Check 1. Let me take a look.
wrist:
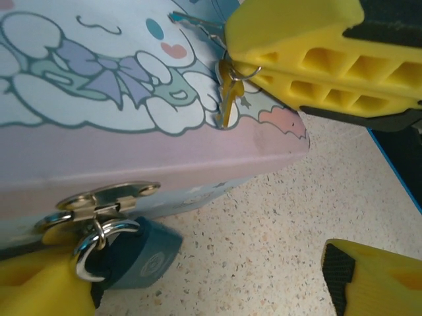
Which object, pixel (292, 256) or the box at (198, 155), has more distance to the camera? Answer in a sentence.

Seen from the camera, of pixel (292, 256) and the box at (198, 155) the further one is pixel (292, 256).

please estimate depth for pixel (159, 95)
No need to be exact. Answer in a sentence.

The z-distance from the camera to pixel (159, 95) is 0.07 m.

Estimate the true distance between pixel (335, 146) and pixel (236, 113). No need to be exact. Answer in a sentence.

A string stretched from pixel (335, 146) to pixel (236, 113) would measure 0.30 m.

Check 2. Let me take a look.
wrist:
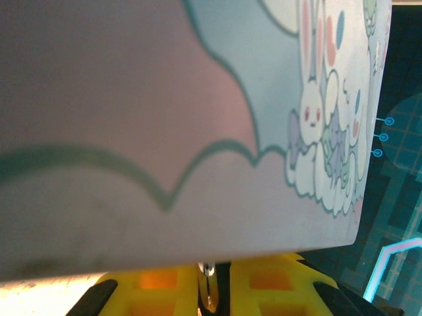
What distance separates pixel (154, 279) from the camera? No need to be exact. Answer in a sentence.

In this image, the depth of pixel (154, 279) is roughly 0.06 m.

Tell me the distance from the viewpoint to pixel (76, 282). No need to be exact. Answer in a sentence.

From where the picture was taken, pixel (76, 282) is about 0.14 m away.

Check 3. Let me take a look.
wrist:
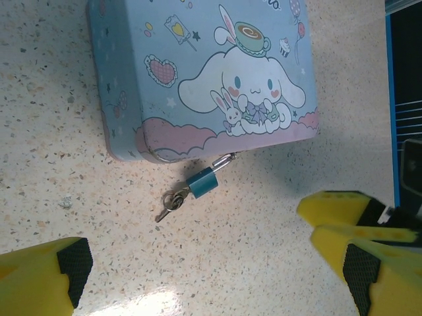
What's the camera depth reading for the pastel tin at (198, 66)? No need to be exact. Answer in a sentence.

The range from the camera to the pastel tin at (198, 66) is 0.15 m.

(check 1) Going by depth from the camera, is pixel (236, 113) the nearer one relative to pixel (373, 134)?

Yes.

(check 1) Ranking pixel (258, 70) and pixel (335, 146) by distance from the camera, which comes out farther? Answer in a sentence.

Looking at pixel (258, 70) and pixel (335, 146), the one further back is pixel (335, 146).

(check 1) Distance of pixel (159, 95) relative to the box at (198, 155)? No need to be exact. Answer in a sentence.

The box at (198, 155) and pixel (159, 95) sit about 0.02 m from each other.

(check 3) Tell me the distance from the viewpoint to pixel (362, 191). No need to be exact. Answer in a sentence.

The distance from the camera to pixel (362, 191) is 0.46 m.

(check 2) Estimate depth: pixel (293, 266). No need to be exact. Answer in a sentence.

Seen from the camera, pixel (293, 266) lies at a depth of 0.07 m.

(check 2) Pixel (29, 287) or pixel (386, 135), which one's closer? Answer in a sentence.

In the comparison between pixel (386, 135) and pixel (29, 287), the closer to the camera is pixel (29, 287).

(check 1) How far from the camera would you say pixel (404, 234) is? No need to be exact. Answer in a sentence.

Pixel (404, 234) has a depth from the camera of 0.35 m.

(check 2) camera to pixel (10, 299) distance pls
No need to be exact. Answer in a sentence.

Along the camera's viewing axis, pixel (10, 299) is 0.11 m out.

